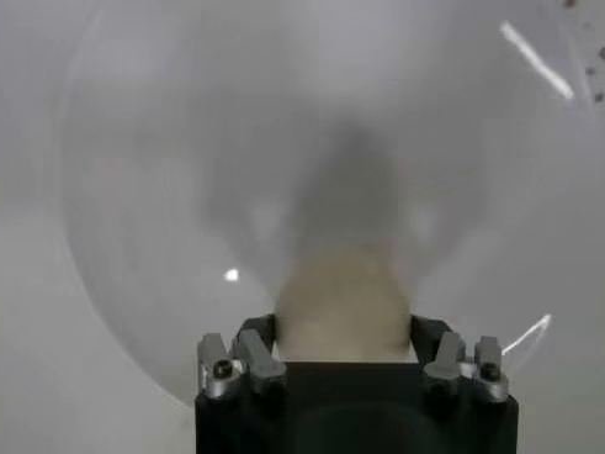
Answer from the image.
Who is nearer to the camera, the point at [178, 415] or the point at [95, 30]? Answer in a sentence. The point at [95, 30] is closest.
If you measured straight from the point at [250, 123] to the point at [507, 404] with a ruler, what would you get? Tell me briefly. Approximately 19.4 centimeters.
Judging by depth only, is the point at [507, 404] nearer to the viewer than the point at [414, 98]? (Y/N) Y
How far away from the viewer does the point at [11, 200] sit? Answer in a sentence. That's 24.6 centimeters.
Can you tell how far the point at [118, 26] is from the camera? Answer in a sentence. It's roughly 22.4 centimeters from the lens.
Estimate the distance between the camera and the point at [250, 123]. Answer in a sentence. Its depth is about 24.4 centimeters.
